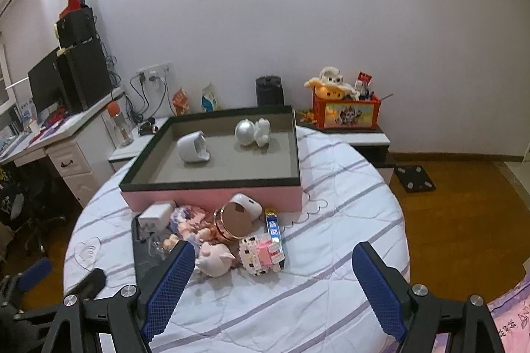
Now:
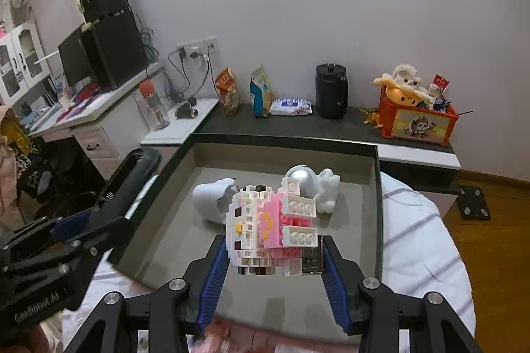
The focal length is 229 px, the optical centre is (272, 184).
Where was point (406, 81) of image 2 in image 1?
[330, 80]
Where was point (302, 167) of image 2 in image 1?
[246, 121]
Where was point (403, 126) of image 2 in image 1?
[333, 117]
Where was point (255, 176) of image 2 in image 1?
[215, 138]
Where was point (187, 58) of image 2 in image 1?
[146, 82]
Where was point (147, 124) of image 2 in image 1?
[114, 142]
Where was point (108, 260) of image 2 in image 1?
[119, 184]
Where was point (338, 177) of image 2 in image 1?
[268, 121]
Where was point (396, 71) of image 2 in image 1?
[322, 73]
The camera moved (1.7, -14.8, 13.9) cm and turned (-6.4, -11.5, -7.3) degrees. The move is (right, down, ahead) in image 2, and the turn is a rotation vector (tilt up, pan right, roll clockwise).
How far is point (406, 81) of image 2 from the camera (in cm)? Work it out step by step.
Match in image 1: (330, 80)
Lens distortion: too large to triangulate
Depth by eye ≈ 66.8 cm
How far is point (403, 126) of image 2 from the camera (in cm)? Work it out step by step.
Match in image 1: (333, 117)
Lens distortion: too large to triangulate
Depth by eye ≈ 78.6 cm
